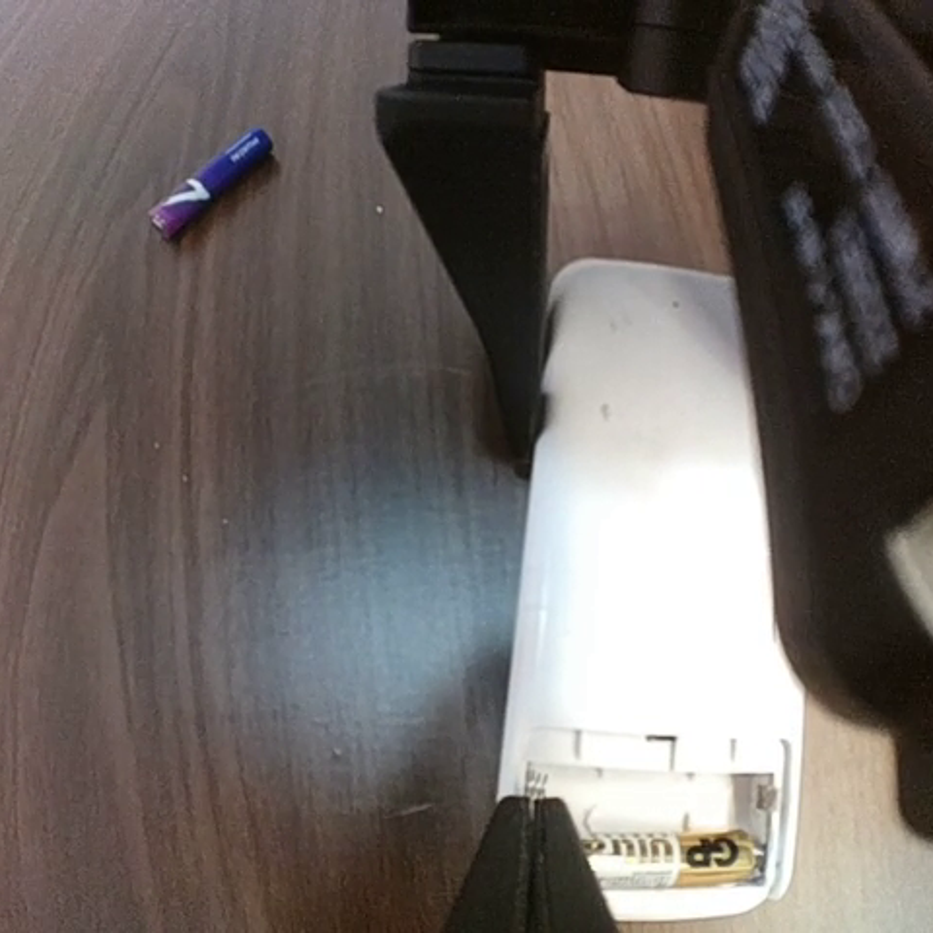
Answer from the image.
- Gust hitting the blue-purple battery at pixel (247, 154) on its centre-facing side: would it move right or left in the photo?
- Left.
- Would you need to add to the blue-purple battery at pixel (247, 154)'s x-coordinate to reach the centre's x?
- Yes.
